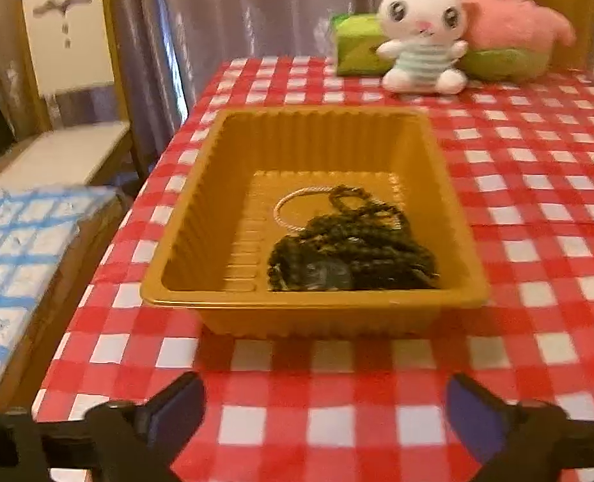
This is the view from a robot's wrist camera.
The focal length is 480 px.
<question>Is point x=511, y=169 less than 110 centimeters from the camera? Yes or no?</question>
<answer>Yes.</answer>
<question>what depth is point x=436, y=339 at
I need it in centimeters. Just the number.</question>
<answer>32.4</answer>
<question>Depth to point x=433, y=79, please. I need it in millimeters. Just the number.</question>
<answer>627</answer>
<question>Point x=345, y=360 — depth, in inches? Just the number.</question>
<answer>12.4</answer>
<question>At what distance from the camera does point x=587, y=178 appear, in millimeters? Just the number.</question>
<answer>468</answer>
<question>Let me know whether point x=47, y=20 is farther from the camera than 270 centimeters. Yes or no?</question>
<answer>No.</answer>
